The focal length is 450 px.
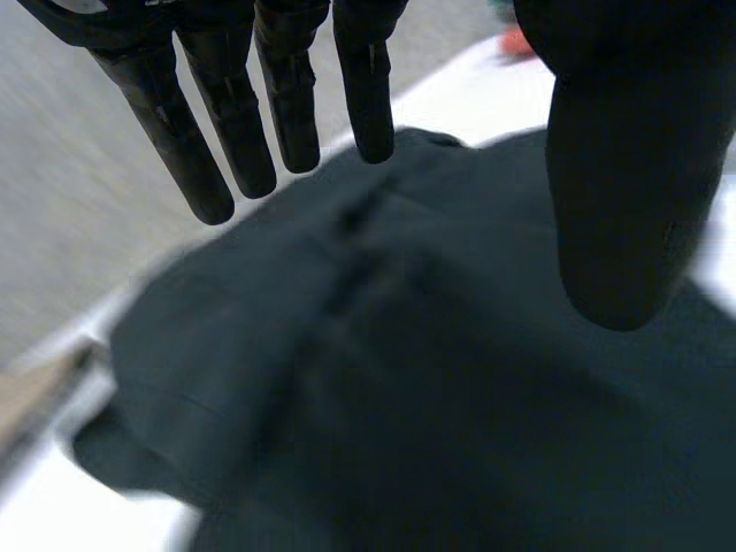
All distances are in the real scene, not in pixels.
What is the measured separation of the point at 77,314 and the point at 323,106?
517mm

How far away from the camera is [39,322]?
2.087 feet

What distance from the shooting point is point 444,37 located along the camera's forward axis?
35.41 inches

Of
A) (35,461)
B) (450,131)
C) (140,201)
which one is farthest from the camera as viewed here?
(140,201)

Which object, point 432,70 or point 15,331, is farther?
point 432,70

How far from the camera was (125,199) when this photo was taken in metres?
0.661

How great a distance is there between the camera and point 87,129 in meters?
0.618

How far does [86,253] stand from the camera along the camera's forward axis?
0.649 metres

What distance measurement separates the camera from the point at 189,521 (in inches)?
9.34

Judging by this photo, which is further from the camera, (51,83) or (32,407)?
(51,83)

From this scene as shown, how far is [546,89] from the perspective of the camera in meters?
0.507

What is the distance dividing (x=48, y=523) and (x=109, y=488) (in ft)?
0.199

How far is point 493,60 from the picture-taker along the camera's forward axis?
73.3 cm

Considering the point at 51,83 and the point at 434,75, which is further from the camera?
the point at 434,75

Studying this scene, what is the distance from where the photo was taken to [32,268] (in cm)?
61.8

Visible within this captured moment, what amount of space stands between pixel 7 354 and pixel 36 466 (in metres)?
0.358

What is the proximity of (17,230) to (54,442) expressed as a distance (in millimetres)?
365

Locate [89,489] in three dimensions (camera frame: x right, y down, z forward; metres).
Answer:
(-0.189, 0.141, 0.301)

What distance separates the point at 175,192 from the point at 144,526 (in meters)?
0.549

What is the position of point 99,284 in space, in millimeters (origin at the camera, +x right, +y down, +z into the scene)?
(-401, 7, 666)

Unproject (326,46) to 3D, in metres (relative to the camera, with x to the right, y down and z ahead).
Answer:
(-0.074, -0.402, 0.772)

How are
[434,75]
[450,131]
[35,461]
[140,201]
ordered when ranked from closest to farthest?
1. [35,461]
2. [450,131]
3. [140,201]
4. [434,75]

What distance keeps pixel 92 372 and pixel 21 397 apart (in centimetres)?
7.5
